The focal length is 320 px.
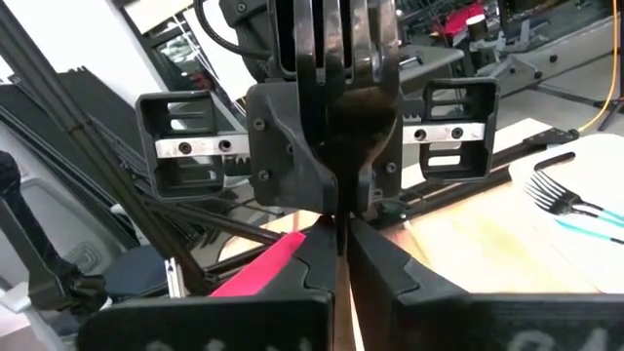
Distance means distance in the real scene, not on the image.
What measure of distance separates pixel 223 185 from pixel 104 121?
2.94 meters

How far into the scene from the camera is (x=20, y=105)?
7.294ft

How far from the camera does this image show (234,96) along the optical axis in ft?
9.97

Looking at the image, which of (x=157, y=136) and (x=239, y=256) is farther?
(x=239, y=256)

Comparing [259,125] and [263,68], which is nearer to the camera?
[259,125]

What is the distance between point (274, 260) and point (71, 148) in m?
2.56

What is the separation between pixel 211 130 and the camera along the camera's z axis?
17.5cm

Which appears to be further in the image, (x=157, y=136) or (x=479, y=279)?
(x=479, y=279)

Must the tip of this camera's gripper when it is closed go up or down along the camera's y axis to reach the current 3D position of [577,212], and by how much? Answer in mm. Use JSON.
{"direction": "down", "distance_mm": 31}

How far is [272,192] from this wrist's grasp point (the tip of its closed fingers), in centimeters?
5.7

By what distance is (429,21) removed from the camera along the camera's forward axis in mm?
2570

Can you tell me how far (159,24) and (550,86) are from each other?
12.054 feet

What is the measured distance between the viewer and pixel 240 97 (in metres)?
3.05

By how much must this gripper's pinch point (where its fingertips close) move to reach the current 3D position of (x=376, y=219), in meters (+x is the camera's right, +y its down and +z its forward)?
(0.097, 0.064, 0.468)

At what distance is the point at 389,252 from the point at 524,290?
39.6cm

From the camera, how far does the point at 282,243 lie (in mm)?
558

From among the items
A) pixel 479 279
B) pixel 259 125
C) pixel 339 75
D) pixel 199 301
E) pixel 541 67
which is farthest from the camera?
pixel 541 67

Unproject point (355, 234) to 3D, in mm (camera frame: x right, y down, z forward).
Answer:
(11, 17, 89)

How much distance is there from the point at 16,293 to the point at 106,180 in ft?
3.77

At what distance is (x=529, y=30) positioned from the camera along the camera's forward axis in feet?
9.96

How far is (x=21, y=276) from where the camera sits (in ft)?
4.25

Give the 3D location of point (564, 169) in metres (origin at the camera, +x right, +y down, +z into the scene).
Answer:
(0.353, -0.008, 0.448)

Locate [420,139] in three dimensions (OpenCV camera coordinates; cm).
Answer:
(5.6, -1.9, 17.3)

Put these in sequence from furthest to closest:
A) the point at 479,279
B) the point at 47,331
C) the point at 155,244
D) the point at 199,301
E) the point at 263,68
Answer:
1. the point at 47,331
2. the point at 155,244
3. the point at 479,279
4. the point at 263,68
5. the point at 199,301

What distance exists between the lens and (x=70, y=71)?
2.69m

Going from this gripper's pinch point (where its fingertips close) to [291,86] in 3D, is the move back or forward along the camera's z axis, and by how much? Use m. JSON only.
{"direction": "forward", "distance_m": 0.039}

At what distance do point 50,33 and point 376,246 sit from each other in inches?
146.61
